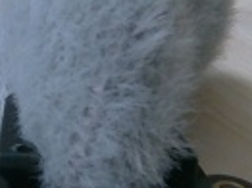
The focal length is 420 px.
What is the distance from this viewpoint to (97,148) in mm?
75

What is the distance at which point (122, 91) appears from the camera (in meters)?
0.076

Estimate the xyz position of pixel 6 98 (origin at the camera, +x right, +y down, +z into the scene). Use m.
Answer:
(-0.027, 0.001, 0.091)

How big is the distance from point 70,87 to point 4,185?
0.021 m

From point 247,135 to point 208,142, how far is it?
13 mm

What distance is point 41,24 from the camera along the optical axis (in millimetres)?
84

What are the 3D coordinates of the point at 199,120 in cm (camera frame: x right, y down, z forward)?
(2.6, 1.0, 16.4)

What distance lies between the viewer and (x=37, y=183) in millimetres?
77

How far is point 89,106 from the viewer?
76 millimetres

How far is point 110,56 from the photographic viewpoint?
0.253 feet

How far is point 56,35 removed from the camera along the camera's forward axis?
8.1 centimetres

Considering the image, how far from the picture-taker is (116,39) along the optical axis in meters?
0.078

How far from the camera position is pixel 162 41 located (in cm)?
7.8

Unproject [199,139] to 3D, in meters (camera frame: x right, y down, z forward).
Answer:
(0.025, 0.016, 0.162)
